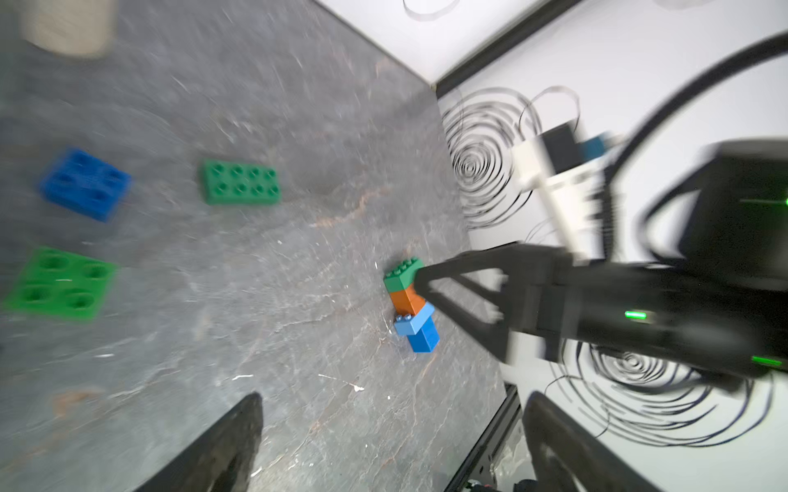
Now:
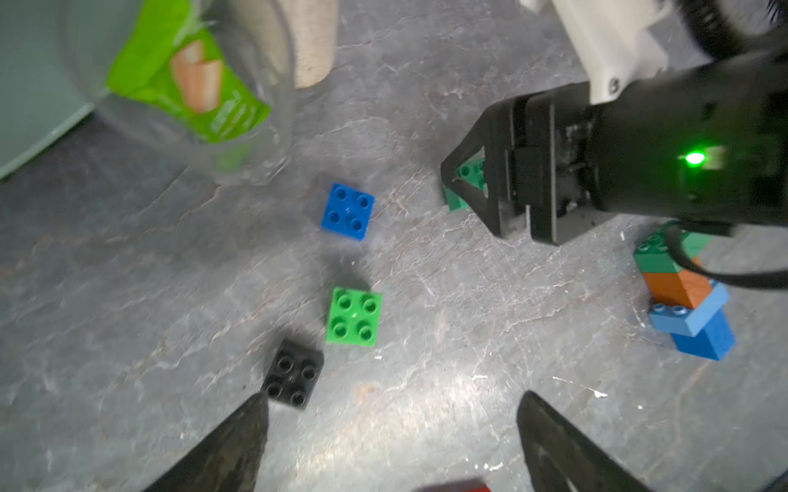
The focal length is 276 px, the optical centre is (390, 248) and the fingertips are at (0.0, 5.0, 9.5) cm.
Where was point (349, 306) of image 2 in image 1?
[60, 267]
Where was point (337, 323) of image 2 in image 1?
[32, 286]
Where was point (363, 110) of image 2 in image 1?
[137, 102]
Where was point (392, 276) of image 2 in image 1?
[145, 265]
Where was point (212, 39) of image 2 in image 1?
out of view
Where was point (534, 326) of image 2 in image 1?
[304, 328]
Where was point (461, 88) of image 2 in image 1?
[251, 125]
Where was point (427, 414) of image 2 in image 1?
[170, 422]
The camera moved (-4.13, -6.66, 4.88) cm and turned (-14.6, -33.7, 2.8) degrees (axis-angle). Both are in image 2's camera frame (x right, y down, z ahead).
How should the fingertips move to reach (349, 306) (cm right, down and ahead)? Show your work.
Match in image 1: (60, 267)
Lens distortion: small
Without the rotation = (60, 267) rotated by (14.6, 33.7, -2.8) degrees = (307, 208)
Disparity in y = 208 - 306 = -98 px
Pixels from centre = 208 - 248 = -40 px
Depth = (focal length * move down - pixels from centre * move ahead) / disparity = (276 * (-6.66) - (-40) * 4.88) / (-98) = (-1838.16 - (-195.2)) / (-98) = -1642.96 / (-98) = 16.8 cm
Right of the camera ≈ -2.5 cm
Down from the camera ≈ 3.3 cm
From the fingertips = (right, down, depth) - fingertips = (-2.5, 3.3, 16.8) - (0.0, 5.0, 9.5) = (-2.5, -1.7, 7.3) cm
Between the fingers? no
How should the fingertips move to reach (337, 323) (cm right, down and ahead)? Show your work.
Match in image 1: (32, 286)
Lens distortion: small
Without the rotation = (32, 286) rotated by (14.6, 33.7, -2.8) degrees = (297, 221)
Disparity in y = 221 - 323 = -102 px
Pixels from centre = 221 - 248 = -27 px
Depth = (focal length * move down - pixels from centre * move ahead) / disparity = (276 * (-6.66) - (-27) * 4.88) / (-102) = (-1838.16 - (-131.76)) / (-102) = -1706.4 / (-102) = 16.7 cm
Right of the camera ≈ -3.3 cm
Down from the camera ≈ 4.3 cm
From the fingertips = (right, down, depth) - fingertips = (-3.3, 4.3, 16.7) - (0.0, 5.0, 9.5) = (-3.3, -0.7, 7.2) cm
Between the fingers? no
